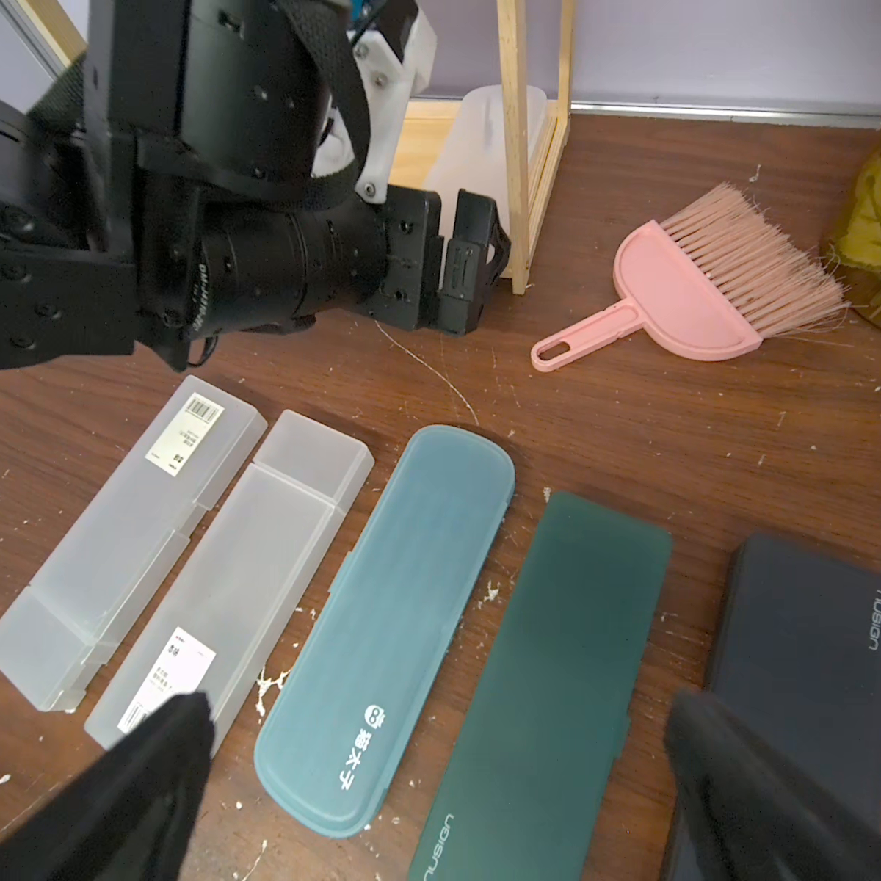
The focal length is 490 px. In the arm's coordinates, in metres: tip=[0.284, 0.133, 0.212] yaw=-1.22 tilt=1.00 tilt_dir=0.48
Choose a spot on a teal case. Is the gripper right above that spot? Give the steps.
Teal case: pixel (346, 713)
Going straight down, the gripper lands at: (492, 742)
Error right in the image ~ -0.079 m
Error up in the image ~ 0.012 m
Image right, in the arm's axes = (cos(yaw), sin(yaw)) = (cos(-1.22), sin(-1.22)) = (0.344, -0.939)
Image up, in the arm's axes = (-sin(yaw), cos(yaw)) = (0.939, 0.344)
Move = error right * image right + error up * image up = -0.079 * (0.344, -0.939) + 0.012 * (0.939, 0.344) = (-0.016, 0.078) m
Goal = tip + move = (0.284, 0.133) + (-0.016, 0.078) = (0.268, 0.211) m
Distance to move = sqrt((-0.016)**2 + 0.078**2) = 0.080 m
Lined up (within 0.02 m)? 0.080 >= 0.02, so no
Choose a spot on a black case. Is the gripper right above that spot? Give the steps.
Black case: pixel (801, 671)
Going straight down, the gripper lands at: (492, 742)
Error right in the image ~ 0.146 m
Error up in the image ~ 0.027 m
Image right, in the arm's axes = (cos(yaw), sin(yaw)) = (cos(-1.22), sin(-1.22)) = (0.344, -0.939)
Image up, in the arm's axes = (-sin(yaw), cos(yaw)) = (0.939, 0.344)
Move = error right * image right + error up * image up = 0.146 * (0.344, -0.939) + 0.027 * (0.939, 0.344) = (0.076, -0.128) m
Goal = tip + move = (0.284, 0.133) + (0.076, -0.128) = (0.360, 0.005) m
Distance to move = sqrt(0.076**2 + (-0.128)**2) = 0.149 m
Lined up (within 0.02 m)? 0.149 >= 0.02, so no
